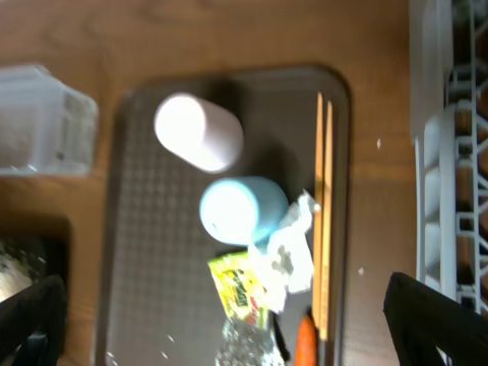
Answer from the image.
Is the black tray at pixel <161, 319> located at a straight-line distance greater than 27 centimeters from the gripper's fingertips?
Yep
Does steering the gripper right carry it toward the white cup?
Nope
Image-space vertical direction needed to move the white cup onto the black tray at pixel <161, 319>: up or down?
down
